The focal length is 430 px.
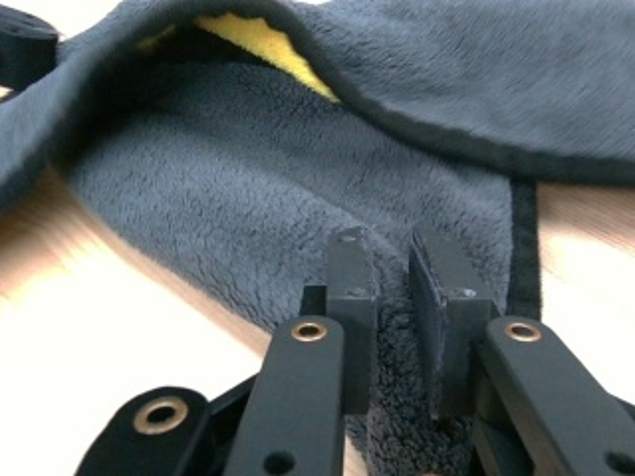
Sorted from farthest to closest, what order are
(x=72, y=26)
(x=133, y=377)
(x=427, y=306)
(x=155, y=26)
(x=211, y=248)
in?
(x=72, y=26) → (x=155, y=26) → (x=133, y=377) → (x=211, y=248) → (x=427, y=306)

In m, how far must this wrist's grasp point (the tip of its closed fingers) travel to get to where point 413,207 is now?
0.03

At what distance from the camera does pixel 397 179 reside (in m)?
0.14

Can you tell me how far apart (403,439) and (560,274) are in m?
0.07

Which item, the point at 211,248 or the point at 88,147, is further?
the point at 88,147

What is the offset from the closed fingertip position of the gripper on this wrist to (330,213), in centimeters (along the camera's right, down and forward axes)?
(-1.5, -1.5, 1.0)

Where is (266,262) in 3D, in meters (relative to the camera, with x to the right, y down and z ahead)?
(-0.013, 0.006, 0.115)

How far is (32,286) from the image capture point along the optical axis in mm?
172

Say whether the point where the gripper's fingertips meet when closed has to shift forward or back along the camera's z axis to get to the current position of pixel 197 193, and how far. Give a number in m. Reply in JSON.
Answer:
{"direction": "forward", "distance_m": 0.028}

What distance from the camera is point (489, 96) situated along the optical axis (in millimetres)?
147

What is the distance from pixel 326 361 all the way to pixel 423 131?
10.1 cm

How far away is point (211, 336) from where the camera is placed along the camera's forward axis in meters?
0.14

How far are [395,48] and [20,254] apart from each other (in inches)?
6.60

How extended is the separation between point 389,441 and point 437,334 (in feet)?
0.10

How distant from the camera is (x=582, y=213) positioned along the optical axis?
0.12 m

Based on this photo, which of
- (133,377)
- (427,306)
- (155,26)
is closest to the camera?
(427,306)

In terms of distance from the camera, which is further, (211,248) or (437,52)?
(437,52)

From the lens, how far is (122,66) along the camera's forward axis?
0.583 ft

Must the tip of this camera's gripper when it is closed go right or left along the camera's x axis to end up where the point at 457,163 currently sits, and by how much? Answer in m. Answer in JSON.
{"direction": "right", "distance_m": 0.027}

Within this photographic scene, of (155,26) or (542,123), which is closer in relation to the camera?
(542,123)

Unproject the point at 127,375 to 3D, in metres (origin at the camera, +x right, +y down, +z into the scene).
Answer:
(-0.061, 0.045, 0.145)

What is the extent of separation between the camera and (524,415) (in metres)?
0.05

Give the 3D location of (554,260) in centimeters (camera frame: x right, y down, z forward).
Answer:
(7.0, 0.7, 12.1)

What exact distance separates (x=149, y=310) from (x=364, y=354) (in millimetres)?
104

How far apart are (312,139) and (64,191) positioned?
0.11 meters

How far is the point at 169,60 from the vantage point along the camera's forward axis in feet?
0.61

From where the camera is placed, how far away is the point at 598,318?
0.12 meters
